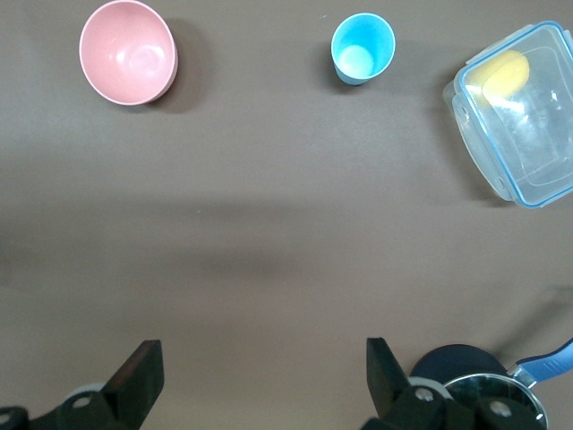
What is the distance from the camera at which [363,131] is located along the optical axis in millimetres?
507

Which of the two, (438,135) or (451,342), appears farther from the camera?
(451,342)

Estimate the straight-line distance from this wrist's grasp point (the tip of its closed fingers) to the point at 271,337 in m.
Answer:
0.429

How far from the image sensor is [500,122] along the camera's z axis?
434 mm

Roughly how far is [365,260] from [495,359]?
254mm

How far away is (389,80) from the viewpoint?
49.4 centimetres

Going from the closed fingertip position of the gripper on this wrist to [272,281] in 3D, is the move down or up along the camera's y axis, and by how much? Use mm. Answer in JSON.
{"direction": "down", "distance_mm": 44}

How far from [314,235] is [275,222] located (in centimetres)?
6.4

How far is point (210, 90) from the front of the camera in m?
0.514

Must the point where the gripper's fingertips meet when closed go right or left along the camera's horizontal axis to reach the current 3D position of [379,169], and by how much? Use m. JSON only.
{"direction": "right", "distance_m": 0.145}

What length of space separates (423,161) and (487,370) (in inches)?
12.19

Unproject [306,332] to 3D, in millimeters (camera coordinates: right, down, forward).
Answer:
(29, 189, 564)

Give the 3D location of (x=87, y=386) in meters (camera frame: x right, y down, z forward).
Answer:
(-0.358, 0.302, 0.610)

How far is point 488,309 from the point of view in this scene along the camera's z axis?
53.6 cm

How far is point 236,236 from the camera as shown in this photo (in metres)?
0.546

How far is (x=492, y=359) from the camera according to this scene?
52.8 centimetres

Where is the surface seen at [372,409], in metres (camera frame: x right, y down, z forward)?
(0.140, 0.325, 0.578)

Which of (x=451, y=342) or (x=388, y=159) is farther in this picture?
(x=451, y=342)

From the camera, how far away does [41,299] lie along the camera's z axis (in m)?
0.589

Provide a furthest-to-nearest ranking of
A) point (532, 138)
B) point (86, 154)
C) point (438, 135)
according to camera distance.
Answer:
point (86, 154) > point (438, 135) > point (532, 138)

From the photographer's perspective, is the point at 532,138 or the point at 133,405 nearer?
the point at 133,405

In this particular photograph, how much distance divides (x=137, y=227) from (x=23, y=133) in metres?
0.232

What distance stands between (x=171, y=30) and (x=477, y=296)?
61.4cm

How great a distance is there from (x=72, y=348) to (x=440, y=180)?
670 millimetres

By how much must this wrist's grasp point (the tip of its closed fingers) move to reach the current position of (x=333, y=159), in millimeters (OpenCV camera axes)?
(77, -145, 353)

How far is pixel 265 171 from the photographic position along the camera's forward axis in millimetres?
526

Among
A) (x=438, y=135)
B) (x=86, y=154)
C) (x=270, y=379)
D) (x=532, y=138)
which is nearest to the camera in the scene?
(x=532, y=138)
